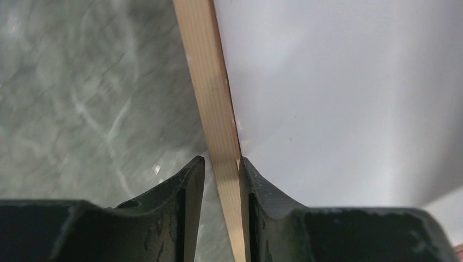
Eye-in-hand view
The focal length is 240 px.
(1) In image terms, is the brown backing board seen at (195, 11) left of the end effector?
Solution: yes
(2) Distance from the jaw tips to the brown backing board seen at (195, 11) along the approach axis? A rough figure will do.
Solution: 4 centimeters
